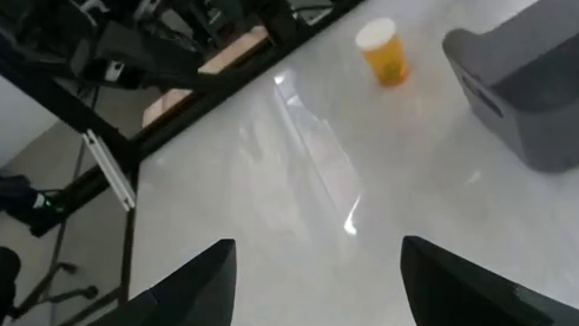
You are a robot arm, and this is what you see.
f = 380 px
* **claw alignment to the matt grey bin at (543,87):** Right 0.22 m and up 0.03 m
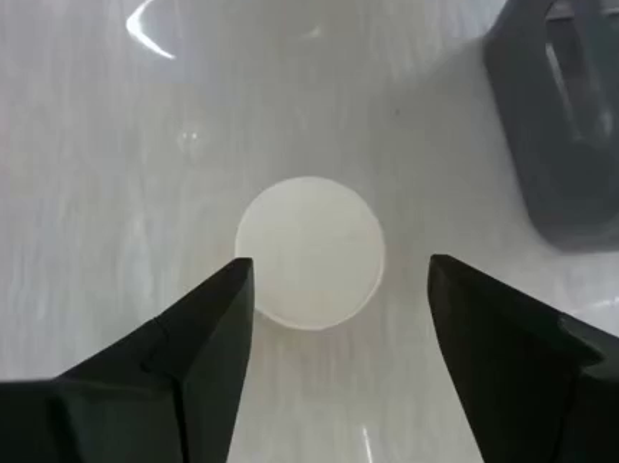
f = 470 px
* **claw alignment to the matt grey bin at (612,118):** Right 0.09 m and up 0.03 m
